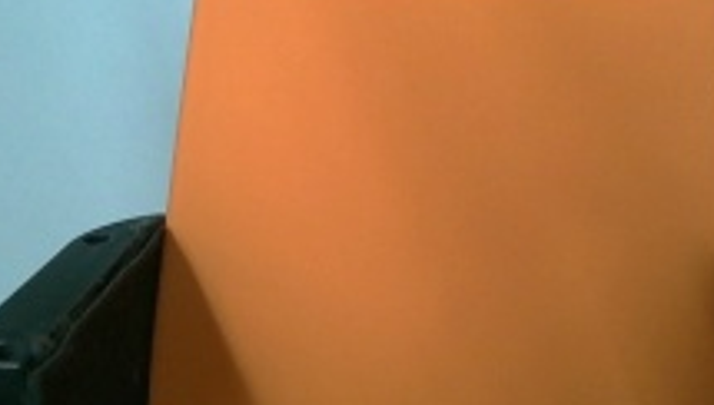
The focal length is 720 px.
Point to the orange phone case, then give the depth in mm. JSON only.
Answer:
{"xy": [449, 240], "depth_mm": 80}

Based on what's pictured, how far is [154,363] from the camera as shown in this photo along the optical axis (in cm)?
8.0

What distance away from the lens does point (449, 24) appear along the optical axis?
0.085m

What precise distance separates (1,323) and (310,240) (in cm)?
3.2

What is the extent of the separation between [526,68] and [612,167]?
0.050ft

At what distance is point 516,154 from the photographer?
0.082m

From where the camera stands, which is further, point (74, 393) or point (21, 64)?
point (21, 64)

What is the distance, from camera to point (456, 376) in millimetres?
77

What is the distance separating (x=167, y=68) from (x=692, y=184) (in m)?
0.126

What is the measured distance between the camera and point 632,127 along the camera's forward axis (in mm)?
82

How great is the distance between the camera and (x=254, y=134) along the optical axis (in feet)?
0.276

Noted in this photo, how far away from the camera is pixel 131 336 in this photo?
2.97 inches

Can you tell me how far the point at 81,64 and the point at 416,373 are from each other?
0.130 metres

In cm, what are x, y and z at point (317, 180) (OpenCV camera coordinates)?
(-0.4, -0.2, 8.2)

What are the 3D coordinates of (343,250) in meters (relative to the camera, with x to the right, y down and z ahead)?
(-0.001, 0.005, 0.080)

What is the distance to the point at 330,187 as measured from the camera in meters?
0.082

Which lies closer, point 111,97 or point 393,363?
point 393,363

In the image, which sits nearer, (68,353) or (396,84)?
(68,353)
